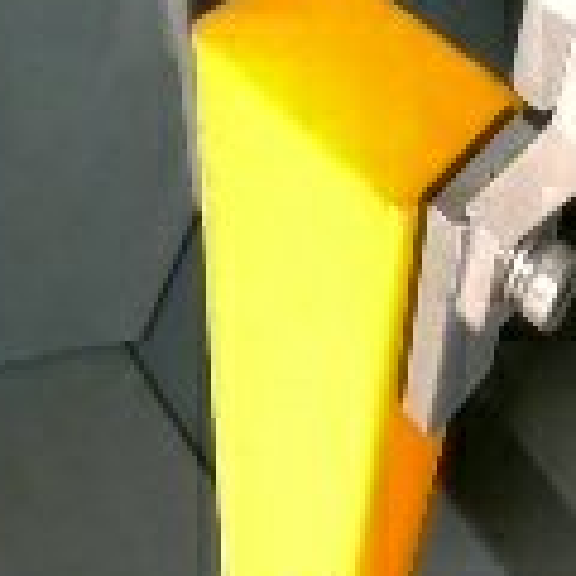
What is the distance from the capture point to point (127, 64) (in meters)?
0.450

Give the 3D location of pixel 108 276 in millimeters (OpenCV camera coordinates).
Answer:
(-117, -5, 492)

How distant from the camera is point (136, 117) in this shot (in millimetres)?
460

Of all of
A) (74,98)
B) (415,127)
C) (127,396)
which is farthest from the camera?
(127,396)

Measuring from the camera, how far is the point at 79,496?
47.0 cm

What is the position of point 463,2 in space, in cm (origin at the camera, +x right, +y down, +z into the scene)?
(8.7, -10.6, 38.7)

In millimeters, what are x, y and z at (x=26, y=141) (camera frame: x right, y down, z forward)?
(-158, -65, 465)

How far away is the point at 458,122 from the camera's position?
121 millimetres

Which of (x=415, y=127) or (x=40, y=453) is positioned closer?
(x=415, y=127)

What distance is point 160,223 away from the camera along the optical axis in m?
0.480

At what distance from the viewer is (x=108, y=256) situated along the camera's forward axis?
0.488 metres

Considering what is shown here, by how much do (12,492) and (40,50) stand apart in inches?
8.04

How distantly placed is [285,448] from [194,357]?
1.084 feet

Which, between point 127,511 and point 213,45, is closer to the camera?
point 213,45

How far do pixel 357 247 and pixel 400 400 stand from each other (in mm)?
29

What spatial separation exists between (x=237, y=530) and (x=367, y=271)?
0.102 m

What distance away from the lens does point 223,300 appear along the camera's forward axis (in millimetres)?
159

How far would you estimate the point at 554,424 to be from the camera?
0.347 meters

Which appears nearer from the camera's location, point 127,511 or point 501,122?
point 501,122

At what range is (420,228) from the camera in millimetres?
113

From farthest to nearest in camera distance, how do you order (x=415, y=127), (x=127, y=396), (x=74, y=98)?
(x=127, y=396) > (x=74, y=98) > (x=415, y=127)

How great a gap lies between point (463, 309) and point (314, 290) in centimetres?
2.9
